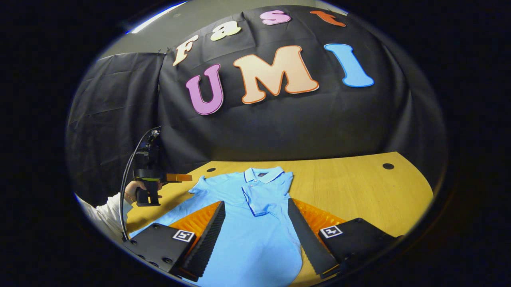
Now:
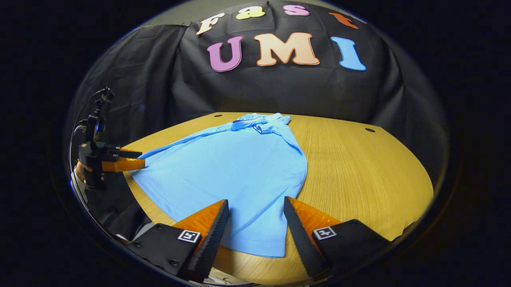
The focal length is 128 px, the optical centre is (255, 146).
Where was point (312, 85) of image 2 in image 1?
[315, 120]
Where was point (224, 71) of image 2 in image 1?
[209, 114]
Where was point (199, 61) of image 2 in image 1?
[180, 102]
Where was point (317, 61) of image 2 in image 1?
[315, 85]
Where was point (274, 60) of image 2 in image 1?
[262, 94]
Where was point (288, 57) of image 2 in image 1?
[278, 86]
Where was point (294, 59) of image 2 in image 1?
[287, 88]
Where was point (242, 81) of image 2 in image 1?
[230, 125]
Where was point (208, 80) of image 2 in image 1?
[194, 125]
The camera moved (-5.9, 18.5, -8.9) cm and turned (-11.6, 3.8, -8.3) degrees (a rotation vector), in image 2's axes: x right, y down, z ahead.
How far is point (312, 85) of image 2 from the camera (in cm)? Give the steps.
Match in image 1: (315, 120)
Lens distortion: too large to triangulate
Depth by eye ≈ 56.5 cm
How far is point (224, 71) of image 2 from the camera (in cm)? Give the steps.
Match in image 1: (209, 114)
Lens distortion: too large to triangulate
Depth by eye ≈ 67.5 cm
